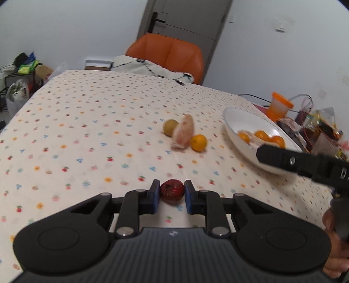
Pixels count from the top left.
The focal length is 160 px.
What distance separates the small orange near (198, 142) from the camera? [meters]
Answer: around 0.231 meters
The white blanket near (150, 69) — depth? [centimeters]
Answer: around 79.4 centimeters
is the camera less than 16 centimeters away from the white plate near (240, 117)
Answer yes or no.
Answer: no
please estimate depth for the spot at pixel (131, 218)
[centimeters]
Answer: around 7.0 centimeters
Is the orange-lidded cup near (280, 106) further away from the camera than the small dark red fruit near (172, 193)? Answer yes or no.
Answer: yes
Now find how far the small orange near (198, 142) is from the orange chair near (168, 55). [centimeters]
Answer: around 85.1 centimeters
